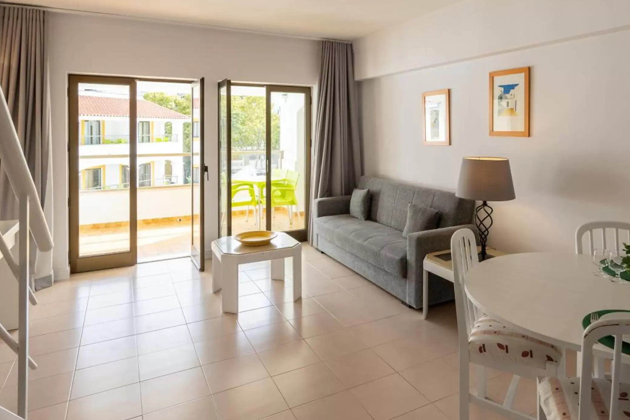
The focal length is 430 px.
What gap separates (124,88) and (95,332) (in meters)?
2.56

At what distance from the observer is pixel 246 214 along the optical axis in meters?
5.56

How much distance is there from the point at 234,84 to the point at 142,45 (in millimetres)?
1122

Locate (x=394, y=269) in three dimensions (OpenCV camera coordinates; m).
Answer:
(0.68, 0.50, 3.76)

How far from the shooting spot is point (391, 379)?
269 centimetres

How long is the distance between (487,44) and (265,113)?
2670 mm

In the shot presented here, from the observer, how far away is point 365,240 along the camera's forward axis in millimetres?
4232

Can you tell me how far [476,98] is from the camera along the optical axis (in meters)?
3.99

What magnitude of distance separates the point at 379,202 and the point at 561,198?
6.34 ft

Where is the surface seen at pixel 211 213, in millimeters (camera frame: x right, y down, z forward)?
(-1222, 29, 4959)

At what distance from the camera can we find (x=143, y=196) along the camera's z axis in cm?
617

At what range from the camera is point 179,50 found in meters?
4.48

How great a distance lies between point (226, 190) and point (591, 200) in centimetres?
338

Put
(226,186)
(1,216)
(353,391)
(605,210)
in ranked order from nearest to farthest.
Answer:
1. (353,391)
2. (605,210)
3. (1,216)
4. (226,186)

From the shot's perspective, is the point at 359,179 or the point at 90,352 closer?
the point at 90,352

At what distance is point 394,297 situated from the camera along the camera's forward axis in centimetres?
397

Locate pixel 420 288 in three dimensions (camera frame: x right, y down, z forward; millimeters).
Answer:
(861, 635, 3632)

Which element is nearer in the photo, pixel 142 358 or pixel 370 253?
pixel 142 358

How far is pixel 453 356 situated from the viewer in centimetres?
297

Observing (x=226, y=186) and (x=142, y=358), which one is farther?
(x=226, y=186)

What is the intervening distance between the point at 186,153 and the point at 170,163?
0.63 meters

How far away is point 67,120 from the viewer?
419cm

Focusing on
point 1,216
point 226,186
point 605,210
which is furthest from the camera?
point 226,186
